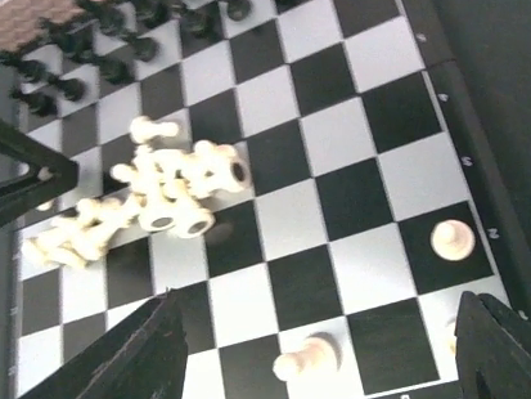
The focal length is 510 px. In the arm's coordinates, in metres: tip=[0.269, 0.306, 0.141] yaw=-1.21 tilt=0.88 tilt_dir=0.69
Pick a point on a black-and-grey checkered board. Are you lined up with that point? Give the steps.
Black-and-grey checkered board: at (320, 88)
Where the gripper would land if lowered vertically: (427, 329)
Error right in the picture ≈ -0.043 m
Error up in the picture ≈ 0.112 m
Picture right, in the arm's axes = (cos(yaw), sin(yaw)) = (cos(-1.21), sin(-1.21)) = (0.353, -0.936)
Picture up, in the arm's axes = (-sin(yaw), cos(yaw)) = (0.936, 0.353)
Move = error right × picture right + error up × picture up = -0.043 × (0.353, -0.936) + 0.112 × (0.936, 0.353) = (0.090, 0.080) m
Goal = tip + move = (0.269, 0.306) + (0.090, 0.080) = (0.359, 0.386) m
Length of the move = √(0.090² + 0.080²) = 0.120 m
Lined up (within 0.02 m)? 0.120 ≥ 0.02, so no
